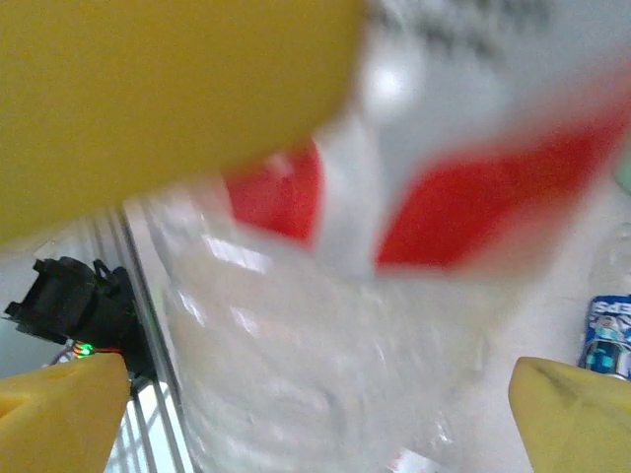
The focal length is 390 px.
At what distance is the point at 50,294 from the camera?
1.334ft

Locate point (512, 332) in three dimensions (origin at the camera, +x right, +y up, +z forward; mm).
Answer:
(173, -84, 334)

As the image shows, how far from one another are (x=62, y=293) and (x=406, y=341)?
365 mm

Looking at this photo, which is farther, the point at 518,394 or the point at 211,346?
the point at 211,346

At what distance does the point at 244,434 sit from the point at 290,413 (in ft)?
0.17

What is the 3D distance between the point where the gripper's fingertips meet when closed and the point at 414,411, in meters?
0.28

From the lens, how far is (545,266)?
352 mm

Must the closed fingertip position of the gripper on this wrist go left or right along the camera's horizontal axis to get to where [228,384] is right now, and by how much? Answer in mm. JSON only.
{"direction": "left", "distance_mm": 93}

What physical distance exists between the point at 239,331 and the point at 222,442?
0.365 feet

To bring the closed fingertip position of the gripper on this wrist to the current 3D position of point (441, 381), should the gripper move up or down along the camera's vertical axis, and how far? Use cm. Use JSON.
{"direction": "down", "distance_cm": 9.3}

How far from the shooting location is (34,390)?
72mm

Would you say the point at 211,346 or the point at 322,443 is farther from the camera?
the point at 211,346

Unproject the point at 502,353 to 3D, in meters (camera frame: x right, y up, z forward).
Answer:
(0.161, -0.100, 0.329)

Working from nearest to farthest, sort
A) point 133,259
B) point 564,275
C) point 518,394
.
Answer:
1. point 518,394
2. point 564,275
3. point 133,259

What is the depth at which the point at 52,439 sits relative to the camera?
0.07 meters

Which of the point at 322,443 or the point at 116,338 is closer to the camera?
the point at 322,443

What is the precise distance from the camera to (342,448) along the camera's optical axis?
1.109 feet

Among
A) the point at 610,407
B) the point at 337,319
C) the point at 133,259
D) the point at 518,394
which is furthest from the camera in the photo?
the point at 133,259

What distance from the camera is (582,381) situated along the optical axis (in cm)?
7.7

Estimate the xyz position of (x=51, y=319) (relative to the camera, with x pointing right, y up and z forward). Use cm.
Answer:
(-27.7, -8.8, 40.6)

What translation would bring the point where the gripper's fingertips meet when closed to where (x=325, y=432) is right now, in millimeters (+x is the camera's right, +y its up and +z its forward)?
(10, -144, 257)

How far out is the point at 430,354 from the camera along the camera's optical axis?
13.82 inches

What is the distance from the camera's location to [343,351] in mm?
384

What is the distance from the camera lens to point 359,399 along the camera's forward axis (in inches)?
13.94

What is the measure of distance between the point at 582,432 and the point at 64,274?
1.557 ft

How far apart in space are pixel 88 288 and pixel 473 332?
1.357 ft

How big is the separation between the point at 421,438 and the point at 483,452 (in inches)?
1.87
